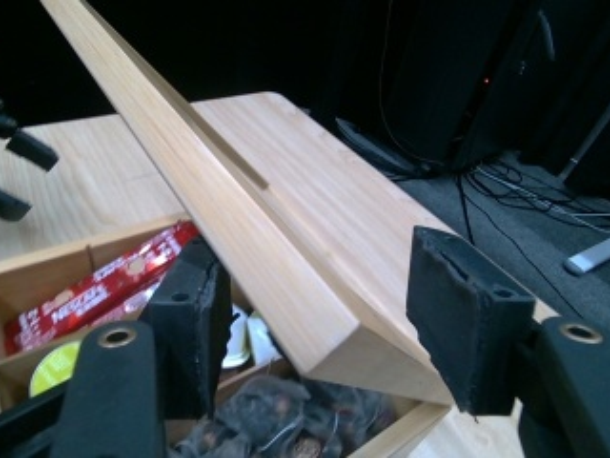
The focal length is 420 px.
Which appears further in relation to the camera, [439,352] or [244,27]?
[244,27]

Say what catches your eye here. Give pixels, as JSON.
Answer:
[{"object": "lid", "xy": [264, 191]}]

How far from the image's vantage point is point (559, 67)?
1.760 m

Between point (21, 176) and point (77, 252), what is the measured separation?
0.747 ft

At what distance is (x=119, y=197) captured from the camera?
44.1cm

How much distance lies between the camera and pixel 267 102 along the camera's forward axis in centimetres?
67.2

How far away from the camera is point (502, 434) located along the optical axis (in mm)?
324

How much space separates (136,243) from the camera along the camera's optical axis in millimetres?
308

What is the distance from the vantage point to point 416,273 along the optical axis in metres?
0.094

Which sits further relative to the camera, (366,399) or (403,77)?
(403,77)

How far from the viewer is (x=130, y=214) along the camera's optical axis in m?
0.425

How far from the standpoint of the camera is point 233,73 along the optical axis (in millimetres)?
1413

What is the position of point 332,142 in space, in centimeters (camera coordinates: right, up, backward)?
(3.9, 12.7, -61.0)

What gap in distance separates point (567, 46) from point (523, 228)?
73.5 cm

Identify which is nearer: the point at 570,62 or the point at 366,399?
the point at 366,399

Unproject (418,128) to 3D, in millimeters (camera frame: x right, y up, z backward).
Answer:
(456, 406, -1699)

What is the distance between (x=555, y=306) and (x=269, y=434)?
4.684 ft

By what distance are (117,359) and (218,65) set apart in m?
1.434
